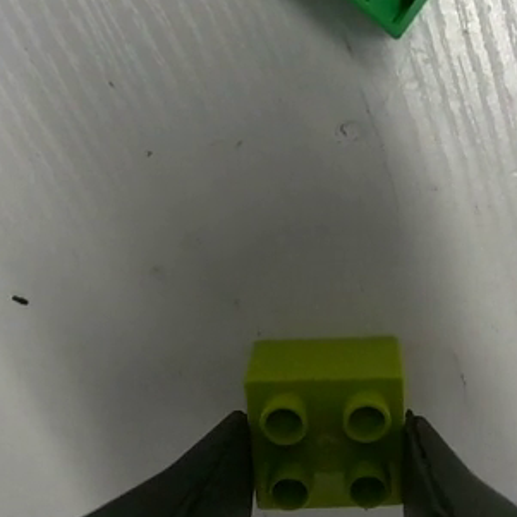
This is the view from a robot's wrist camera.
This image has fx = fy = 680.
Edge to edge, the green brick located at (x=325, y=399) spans 30 mm.
